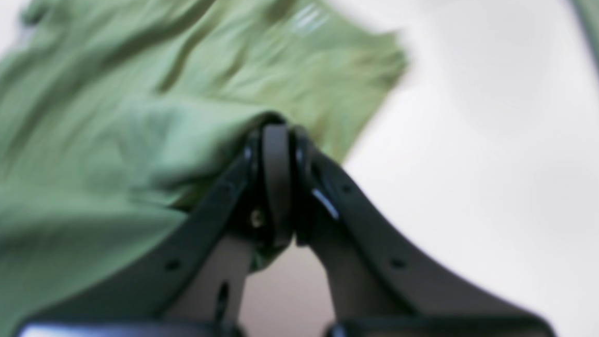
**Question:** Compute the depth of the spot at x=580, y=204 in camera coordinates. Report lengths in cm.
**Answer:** It's 22.6 cm away.

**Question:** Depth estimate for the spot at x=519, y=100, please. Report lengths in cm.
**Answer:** Maybe 26.0 cm.

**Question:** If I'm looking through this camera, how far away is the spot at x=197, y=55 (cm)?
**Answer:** That's 28.1 cm.

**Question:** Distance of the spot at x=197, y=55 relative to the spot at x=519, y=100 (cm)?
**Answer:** Somewhere around 30.4 cm.

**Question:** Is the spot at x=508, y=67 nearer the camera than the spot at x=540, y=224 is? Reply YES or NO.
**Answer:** NO.

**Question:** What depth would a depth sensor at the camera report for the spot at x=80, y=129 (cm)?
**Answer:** Around 23.8 cm.

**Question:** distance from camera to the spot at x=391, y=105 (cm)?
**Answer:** Roughly 25.8 cm.

